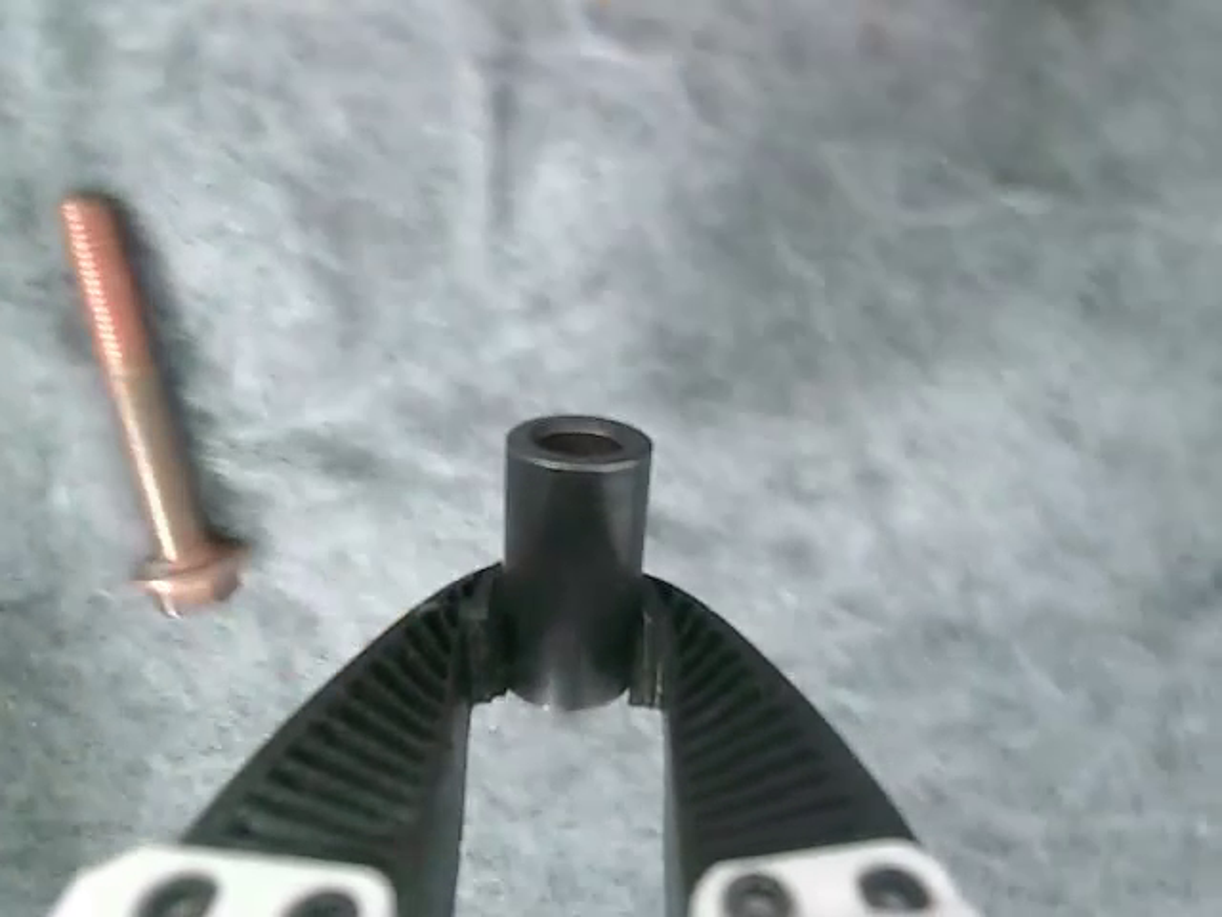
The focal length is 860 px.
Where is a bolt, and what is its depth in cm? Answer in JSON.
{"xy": [134, 402], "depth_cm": 16.2}
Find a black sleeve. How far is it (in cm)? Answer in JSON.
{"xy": [577, 545], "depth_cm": 10.7}
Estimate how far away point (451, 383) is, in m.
0.16
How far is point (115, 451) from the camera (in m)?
0.17
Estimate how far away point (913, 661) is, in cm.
17.7
